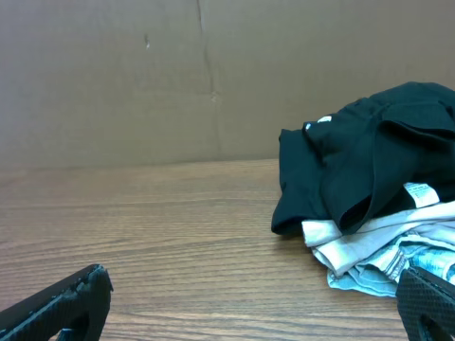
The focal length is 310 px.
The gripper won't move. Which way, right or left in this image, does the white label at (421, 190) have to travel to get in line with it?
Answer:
left
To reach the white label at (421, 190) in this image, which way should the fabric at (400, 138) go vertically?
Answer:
down
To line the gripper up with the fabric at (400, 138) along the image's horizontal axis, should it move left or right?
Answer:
right
